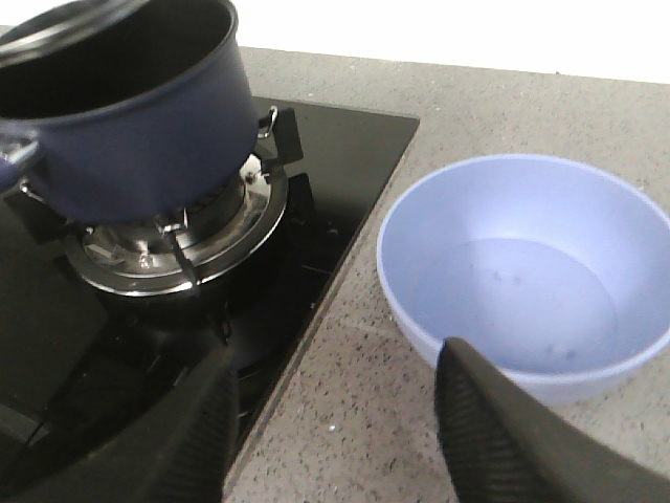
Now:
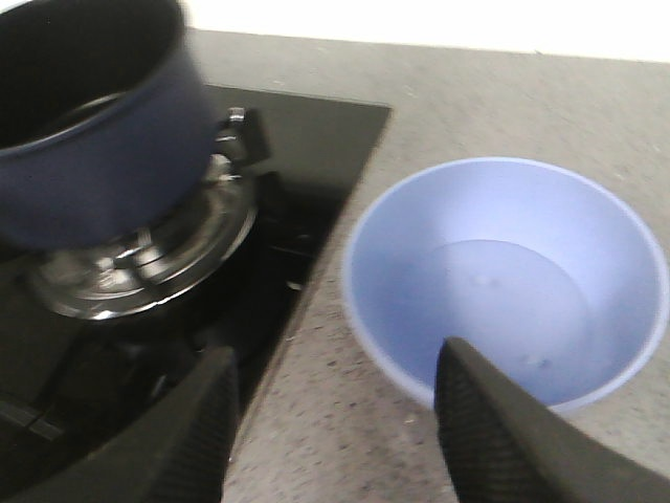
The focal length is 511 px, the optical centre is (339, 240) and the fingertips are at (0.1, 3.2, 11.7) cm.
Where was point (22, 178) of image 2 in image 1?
[76, 147]
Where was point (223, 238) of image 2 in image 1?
[255, 229]
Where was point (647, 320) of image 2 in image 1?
out of view
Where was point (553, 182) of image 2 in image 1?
[577, 180]
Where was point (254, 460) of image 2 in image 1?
[281, 433]
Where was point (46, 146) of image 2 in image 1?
[101, 116]
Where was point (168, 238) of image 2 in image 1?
[201, 226]
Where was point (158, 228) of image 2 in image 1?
[194, 215]
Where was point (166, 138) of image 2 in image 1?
[213, 122]
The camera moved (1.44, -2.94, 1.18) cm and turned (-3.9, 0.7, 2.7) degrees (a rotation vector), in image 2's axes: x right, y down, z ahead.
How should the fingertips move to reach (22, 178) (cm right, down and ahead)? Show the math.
In image 1: (76, 147)
Lens distortion: small
Without the rotation = (76, 147) rotated by (3.9, -0.7, -2.7) degrees = (59, 123)
Disparity in y = 123 - 178 = -55 px
Pixels from centre = 123 - 240 = -117 px
Depth = (focal length * move down - pixels from centre * move ahead) / disparity = (511 * (-2.94) - (-117) * 1.18) / (-55) = (-1502.34 - (-138.06)) / (-55) = -1364.28 / (-55) = 24.8 cm
Right of the camera ≈ -15.2 cm
Down from the camera ≈ -3.0 cm
Offset = (right, down, depth) - fingertips = (-15.2, -3.0, 24.8) - (0.1, 3.2, 11.7) = (-15.3, -6.2, 13.1) cm
Would the fingertips close on that exact spot? no
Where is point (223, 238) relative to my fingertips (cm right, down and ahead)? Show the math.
In image 1: (255, 229)
Lens distortion: small
Without the rotation = (255, 229) rotated by (3.9, -0.7, -2.7) degrees = (247, 198)
Disparity in y = 198 - 238 = -40 px
Pixels from centre = 198 - 240 = -42 px
Depth = (focal length * move down - pixels from centre * move ahead) / disparity = (511 * (-2.94) - (-42) * 1.18) / (-40) = (-1502.34 - (-49.56)) / (-40) = -1452.78 / (-40) = 36.3 cm
Right of the camera = (x - centre x) * depth / focal length = (223 - 339) * 36.3 / 511 = -8.2 cm
Down from the camera = (y - centre y) * depth / focal length = (238 - 240) * 36.3 / 511 = -0.1 cm
Offset = (right, down, depth) - fingertips = (-8.2, -0.1, 36.3) - (0.1, 3.2, 11.7) = (-8.3, -3.3, 24.6) cm
Would the fingertips close on that exact spot? no
